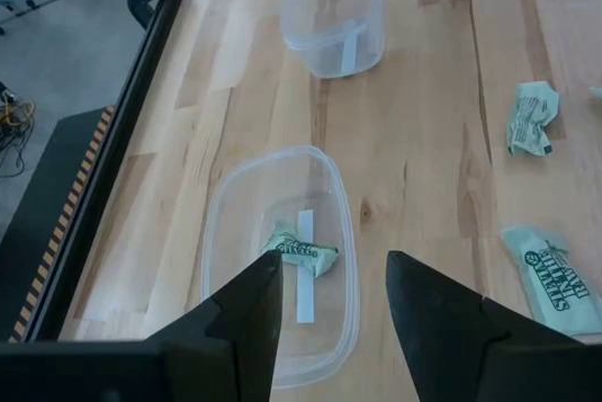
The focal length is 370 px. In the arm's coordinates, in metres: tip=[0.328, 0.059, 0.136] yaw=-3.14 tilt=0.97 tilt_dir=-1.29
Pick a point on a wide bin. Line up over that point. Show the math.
Wide bin: at (251, 222)
Where the gripper would land: (404, 348)
Gap right in the image ≈ -0.105 m
Gap up in the image ≈ 0.103 m
Image right, in the arm's axes = (cos(yaw), sin(yaw)) = (cos(-3.14), sin(-3.14)) = (-1.000, -0.002)
Image up, in the arm's axes = (-sin(yaw), cos(yaw)) = (0.002, -1.000)
Move = gap right × image right + gap up × image up = -0.105 × (-1.000, -0.002) + 0.103 × (0.002, -1.000) = (0.105, -0.103) m
Target = tip + move = (0.328, 0.059) + (0.105, -0.103) = (0.433, -0.044) m
Distance to move = √(0.105² + (-0.103)²) = 0.147 m
Lined up to begin with (within 0.02 m)? 0.147 ≥ 0.02, so no
